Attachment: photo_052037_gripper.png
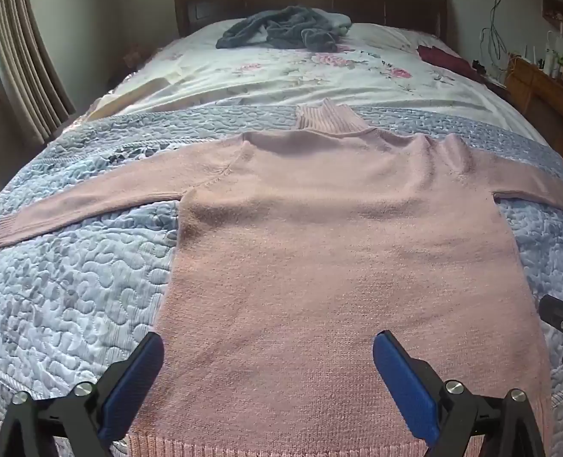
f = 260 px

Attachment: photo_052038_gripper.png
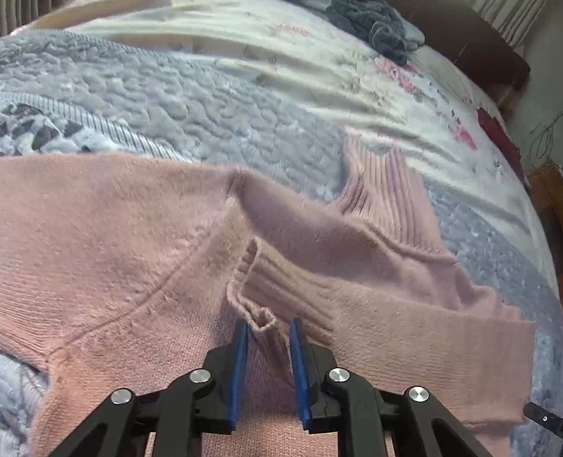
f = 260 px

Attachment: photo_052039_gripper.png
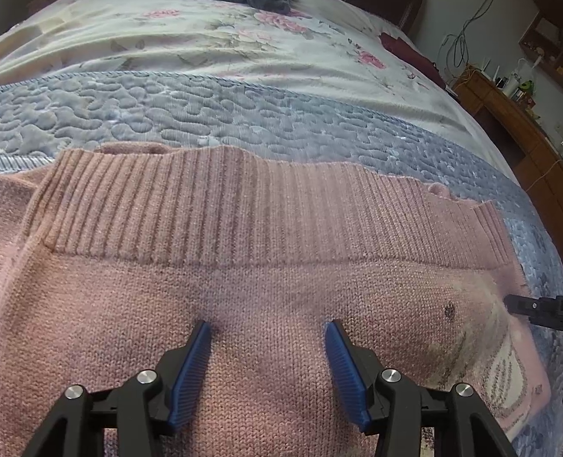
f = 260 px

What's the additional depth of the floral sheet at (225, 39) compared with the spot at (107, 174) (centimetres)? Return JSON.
{"answer_cm": 23.4}

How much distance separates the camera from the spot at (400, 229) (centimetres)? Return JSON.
{"answer_cm": 16.0}

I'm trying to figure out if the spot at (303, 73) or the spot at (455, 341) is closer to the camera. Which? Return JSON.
{"answer": "spot at (455, 341)"}

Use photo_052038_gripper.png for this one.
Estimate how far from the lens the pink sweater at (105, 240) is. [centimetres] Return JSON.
{"answer_cm": 13.2}

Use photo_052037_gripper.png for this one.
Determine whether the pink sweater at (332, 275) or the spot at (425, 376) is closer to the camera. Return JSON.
{"answer": "spot at (425, 376)"}

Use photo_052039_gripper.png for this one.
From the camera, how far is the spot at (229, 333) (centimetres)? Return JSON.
{"answer_cm": 10.7}

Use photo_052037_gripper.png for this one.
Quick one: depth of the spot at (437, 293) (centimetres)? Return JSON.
{"answer_cm": 22.6}

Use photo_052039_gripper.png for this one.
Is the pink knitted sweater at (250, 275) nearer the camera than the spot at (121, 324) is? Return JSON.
{"answer": false}

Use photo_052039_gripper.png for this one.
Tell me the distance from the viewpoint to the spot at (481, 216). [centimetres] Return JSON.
{"answer_cm": 22.8}

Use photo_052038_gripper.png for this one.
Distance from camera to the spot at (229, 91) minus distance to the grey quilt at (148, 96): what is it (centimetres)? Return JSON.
{"answer_cm": 4.8}

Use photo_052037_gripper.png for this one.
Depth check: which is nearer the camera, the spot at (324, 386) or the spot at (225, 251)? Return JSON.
{"answer": "spot at (324, 386)"}

